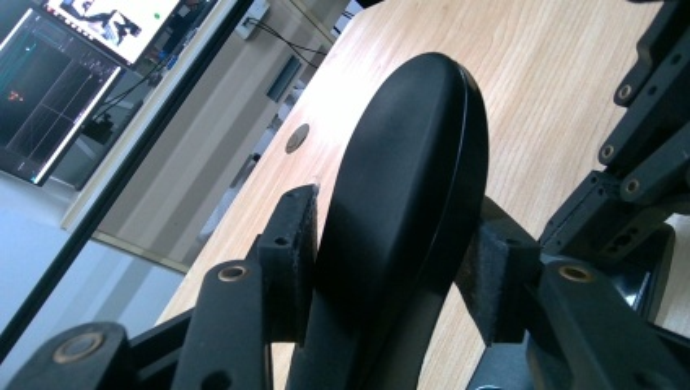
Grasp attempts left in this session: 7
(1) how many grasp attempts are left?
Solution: There are 7 grasp attempts left.
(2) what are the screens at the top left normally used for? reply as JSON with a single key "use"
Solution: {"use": "displaying output from a computer"}
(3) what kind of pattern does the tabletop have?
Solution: It has a light wood-grain pattern.
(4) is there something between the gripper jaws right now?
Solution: Yes, a black rounded object
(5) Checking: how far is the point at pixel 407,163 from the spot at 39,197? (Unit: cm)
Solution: About 174.9 cm.
